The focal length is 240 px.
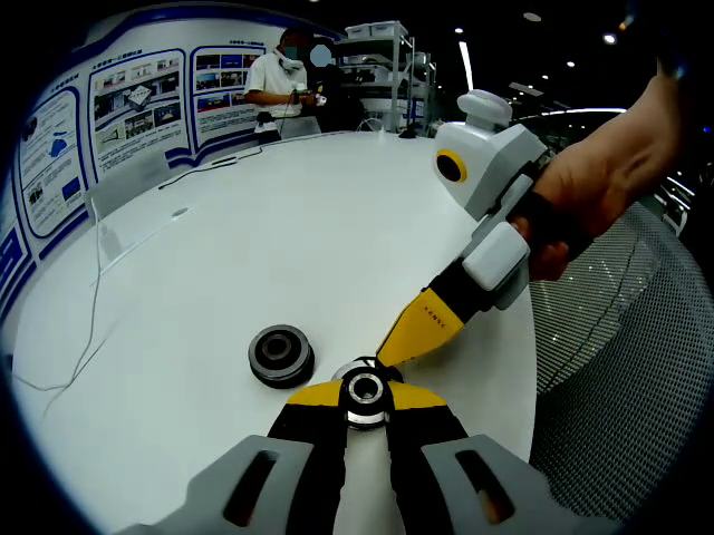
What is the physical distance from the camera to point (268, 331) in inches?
5.87

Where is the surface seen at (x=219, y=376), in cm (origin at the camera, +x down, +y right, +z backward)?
(7.4, -10.3, -13.6)

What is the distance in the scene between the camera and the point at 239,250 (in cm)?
26.1

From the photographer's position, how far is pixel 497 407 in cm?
12.2

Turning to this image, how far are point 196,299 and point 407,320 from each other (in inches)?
7.97

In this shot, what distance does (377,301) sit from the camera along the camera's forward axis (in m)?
0.201

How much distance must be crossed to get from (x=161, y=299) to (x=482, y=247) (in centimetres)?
29.5

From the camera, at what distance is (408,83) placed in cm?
222.3

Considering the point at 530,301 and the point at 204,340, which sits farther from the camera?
the point at 530,301

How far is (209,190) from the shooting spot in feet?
1.560

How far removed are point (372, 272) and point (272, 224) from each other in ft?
0.558

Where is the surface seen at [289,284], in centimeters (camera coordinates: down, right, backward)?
(1.1, -6.9, -21.6)

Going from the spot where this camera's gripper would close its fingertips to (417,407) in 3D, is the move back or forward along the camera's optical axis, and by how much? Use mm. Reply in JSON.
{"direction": "back", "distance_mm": 32}

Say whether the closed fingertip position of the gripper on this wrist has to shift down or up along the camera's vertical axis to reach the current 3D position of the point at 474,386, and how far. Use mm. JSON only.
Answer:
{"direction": "down", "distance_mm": 20}

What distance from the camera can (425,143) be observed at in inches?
42.15

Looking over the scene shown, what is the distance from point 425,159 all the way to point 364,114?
202.8 cm

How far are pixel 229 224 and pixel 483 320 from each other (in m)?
0.356

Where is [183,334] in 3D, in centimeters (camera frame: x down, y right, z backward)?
(5.4, -15.7, -15.9)

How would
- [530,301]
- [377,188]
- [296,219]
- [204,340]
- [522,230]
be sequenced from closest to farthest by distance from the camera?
[522,230] < [204,340] < [530,301] < [296,219] < [377,188]

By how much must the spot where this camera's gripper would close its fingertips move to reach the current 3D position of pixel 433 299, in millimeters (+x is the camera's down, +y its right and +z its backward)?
(-45, 34, -6)

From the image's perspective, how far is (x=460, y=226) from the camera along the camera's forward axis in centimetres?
31.5

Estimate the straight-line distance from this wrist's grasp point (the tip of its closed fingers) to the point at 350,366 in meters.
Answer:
0.020

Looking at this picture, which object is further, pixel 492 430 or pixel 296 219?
pixel 296 219

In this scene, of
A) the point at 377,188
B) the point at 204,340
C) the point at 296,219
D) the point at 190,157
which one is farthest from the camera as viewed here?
the point at 190,157

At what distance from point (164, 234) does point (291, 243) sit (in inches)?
10.51

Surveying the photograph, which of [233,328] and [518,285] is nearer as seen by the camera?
[518,285]

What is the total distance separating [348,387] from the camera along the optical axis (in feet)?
0.375
